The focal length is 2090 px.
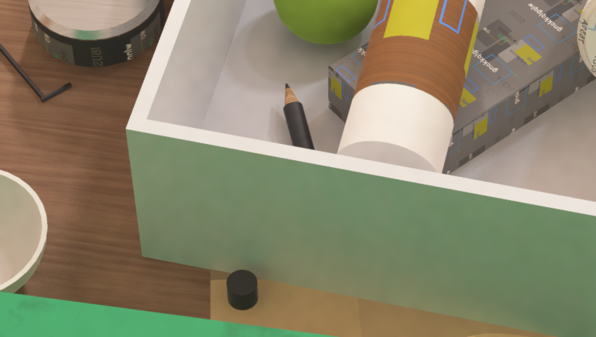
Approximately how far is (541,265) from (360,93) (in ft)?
0.47

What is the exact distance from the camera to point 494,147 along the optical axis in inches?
49.93

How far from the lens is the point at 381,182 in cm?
111.3

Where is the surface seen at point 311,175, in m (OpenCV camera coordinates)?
(0.007, 0.004, 1.123)

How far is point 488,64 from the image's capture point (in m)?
1.26

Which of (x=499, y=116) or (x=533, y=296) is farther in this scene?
(x=499, y=116)

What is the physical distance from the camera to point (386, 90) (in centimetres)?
117.1

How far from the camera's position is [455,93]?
3.901 feet

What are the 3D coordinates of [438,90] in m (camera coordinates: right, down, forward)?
(0.080, -0.044, 1.177)

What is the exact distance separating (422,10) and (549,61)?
10.2cm

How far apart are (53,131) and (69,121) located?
0.48 inches

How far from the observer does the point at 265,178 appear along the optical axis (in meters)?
1.14

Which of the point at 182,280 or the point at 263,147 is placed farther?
the point at 182,280

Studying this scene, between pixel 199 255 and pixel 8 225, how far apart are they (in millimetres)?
117

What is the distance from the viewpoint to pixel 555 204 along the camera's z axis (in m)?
1.09

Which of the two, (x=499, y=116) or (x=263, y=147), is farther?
(x=499, y=116)

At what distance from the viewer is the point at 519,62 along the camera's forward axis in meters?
1.26

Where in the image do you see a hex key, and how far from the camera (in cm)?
(29, 81), 130.6 cm
